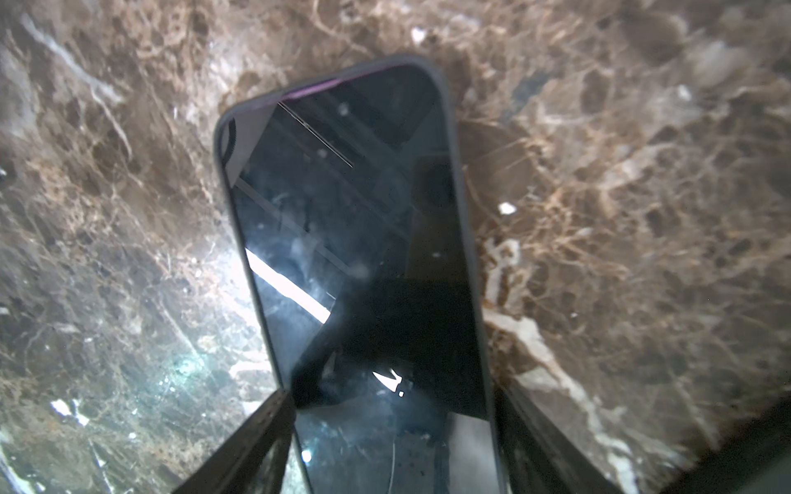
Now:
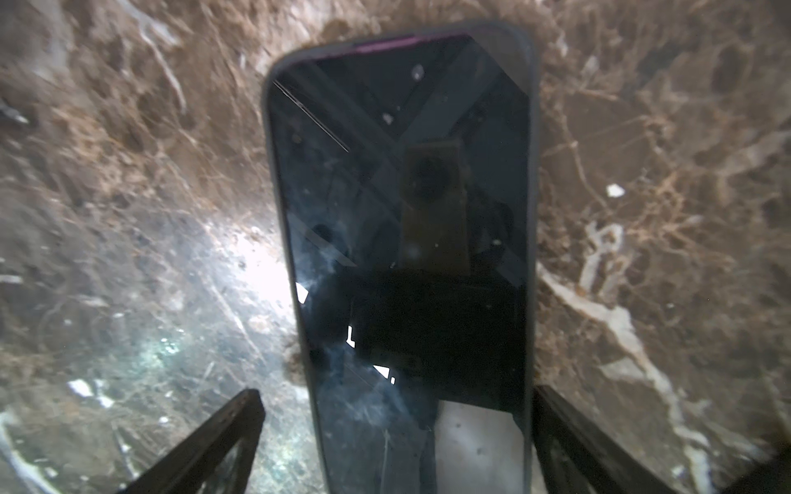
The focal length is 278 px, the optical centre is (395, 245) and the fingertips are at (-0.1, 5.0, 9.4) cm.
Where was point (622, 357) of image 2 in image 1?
[535, 366]
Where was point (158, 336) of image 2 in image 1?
[122, 358]
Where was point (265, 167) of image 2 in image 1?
[201, 203]
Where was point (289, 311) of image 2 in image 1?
[231, 331]
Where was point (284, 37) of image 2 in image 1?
[207, 90]
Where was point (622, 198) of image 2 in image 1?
[514, 215]
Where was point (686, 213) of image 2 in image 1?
[575, 226]
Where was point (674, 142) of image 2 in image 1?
[555, 161]
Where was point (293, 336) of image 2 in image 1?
[236, 355]
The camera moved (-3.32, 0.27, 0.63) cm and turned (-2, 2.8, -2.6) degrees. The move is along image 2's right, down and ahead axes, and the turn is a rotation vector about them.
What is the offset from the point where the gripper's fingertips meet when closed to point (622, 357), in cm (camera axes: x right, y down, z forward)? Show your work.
Match in image 1: (535, 366)
Lens distortion: small
Corrected for the turn = (535, 366) rotated by (2, -2.8, 2.6) degrees = (511, 358)
Disparity in x = 511 − 622 = -111 px
Pixels from centre = 511 − 395 = 116 px
Depth = (focal length × move right − pixels from centre × move ahead) / disparity = (278 × (-3.32) − 116 × 0.63) / (-111) = (-922.96 − 73.08) / (-111) = -996.04 / (-111) = 9.0 cm
Right of the camera ≈ 7.4 cm
Down from the camera ≈ 3.4 cm
Offset = (right, down, depth) − fingertips = (7.4, 3.4, 9.0) − (-0.1, 5.0, 9.4) = (7.5, -1.6, -0.4) cm
Between the fingers? no
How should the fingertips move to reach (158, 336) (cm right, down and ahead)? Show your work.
Match in image 1: (122, 358)
Lens distortion: small
Corrected for the turn = (122, 358) rotated by (2, -2.8, 2.6) degrees = (93, 339)
Disparity in x = 93 − 158 = -65 px
Pixels from centre = 93 − 395 = -302 px
Depth = (focal length × move right − pixels from centre × move ahead) / disparity = (278 × (-3.32) − (-302) × 0.63) / (-65) = (-922.96 − (-190.26)) / (-65) = -732.7 / (-65) = 11.3 cm
Right of the camera ≈ -9.7 cm
Down from the camera ≈ 3.5 cm
Offset = (right, down, depth) − fingertips = (-9.7, 3.5, 11.3) − (-0.1, 5.0, 9.4) = (-9.6, -1.5, 1.9) cm
Between the fingers? no
